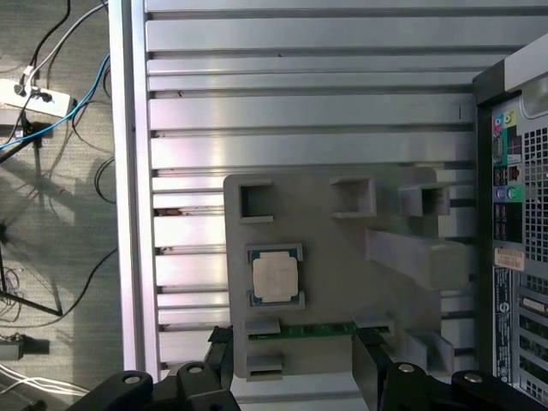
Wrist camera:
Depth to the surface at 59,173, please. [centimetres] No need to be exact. 115 centimetres.
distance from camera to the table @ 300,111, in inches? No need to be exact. 14 inches.
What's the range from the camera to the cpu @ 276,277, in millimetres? 327 millimetres.
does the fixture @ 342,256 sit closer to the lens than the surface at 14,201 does Yes.
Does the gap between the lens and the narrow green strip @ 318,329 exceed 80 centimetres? No.
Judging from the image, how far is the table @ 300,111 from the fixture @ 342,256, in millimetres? 154 millimetres.
